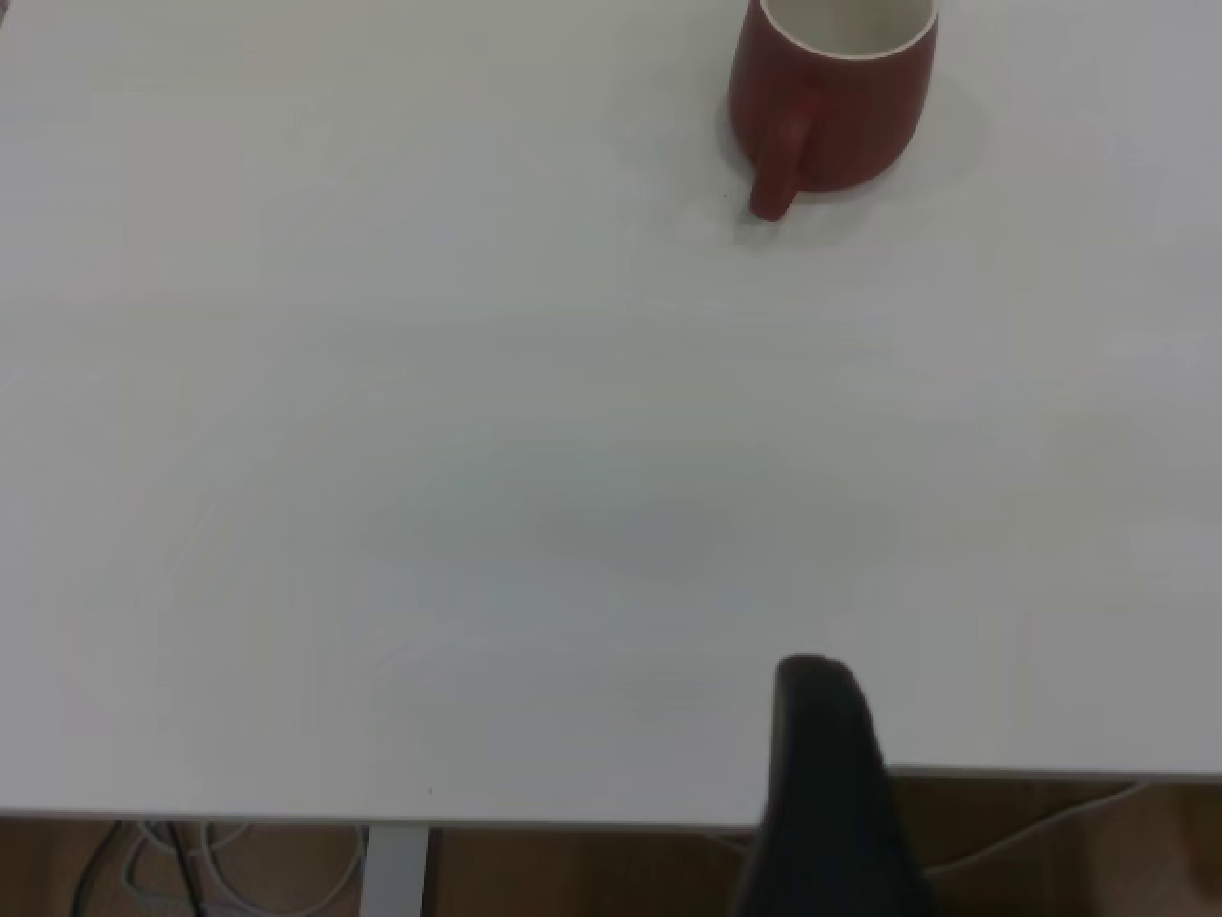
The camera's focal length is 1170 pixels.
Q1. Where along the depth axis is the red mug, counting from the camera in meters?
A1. 0.505

